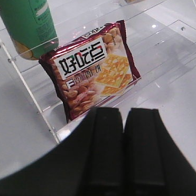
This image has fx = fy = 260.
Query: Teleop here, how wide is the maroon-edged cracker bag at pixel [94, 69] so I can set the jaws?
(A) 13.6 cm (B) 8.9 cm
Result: (A) 13.6 cm
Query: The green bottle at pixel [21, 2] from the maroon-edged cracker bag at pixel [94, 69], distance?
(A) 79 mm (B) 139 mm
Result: (B) 139 mm
